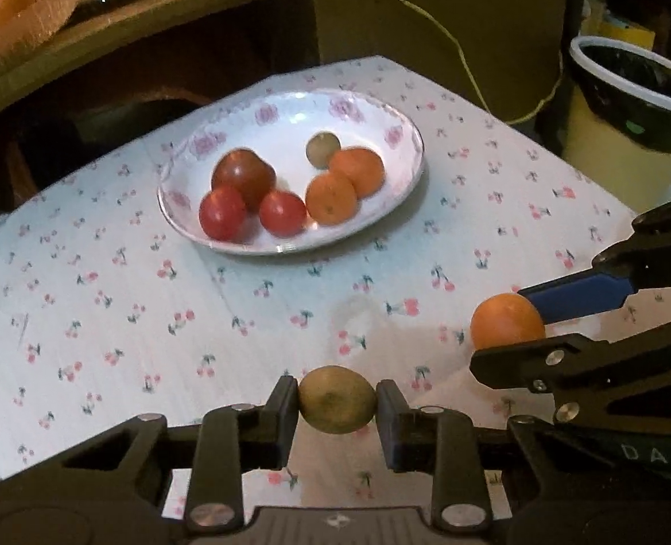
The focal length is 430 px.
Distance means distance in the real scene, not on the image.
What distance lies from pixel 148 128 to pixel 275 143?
0.208 metres

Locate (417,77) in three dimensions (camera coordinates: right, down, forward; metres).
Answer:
(0.084, -0.202, 0.403)

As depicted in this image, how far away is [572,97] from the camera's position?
574 mm

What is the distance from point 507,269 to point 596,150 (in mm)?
466

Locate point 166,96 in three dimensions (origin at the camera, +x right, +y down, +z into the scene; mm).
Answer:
(-173, -182, 389)

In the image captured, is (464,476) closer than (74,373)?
Yes

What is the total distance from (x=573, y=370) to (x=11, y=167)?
0.491 meters

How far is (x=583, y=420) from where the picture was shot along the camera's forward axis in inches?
3.57

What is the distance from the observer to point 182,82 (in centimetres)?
40.6

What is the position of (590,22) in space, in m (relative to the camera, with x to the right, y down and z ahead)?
(0.573, -0.572, 0.714)

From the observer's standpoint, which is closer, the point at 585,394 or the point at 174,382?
the point at 585,394

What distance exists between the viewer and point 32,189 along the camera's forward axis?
361 mm

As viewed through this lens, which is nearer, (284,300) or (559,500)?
(559,500)

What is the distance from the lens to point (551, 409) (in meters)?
0.180

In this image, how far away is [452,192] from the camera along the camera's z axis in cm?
28.4

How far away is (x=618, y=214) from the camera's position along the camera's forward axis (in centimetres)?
25.6

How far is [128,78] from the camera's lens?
390 mm

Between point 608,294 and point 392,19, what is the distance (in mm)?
415

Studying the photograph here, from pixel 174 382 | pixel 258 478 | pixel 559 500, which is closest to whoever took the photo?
pixel 559 500

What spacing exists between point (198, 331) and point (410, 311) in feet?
0.387

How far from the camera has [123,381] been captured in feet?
0.696

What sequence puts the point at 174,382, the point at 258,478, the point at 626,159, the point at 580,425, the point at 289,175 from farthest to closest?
the point at 626,159 → the point at 289,175 → the point at 174,382 → the point at 258,478 → the point at 580,425

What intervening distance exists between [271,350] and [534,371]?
13.6 cm
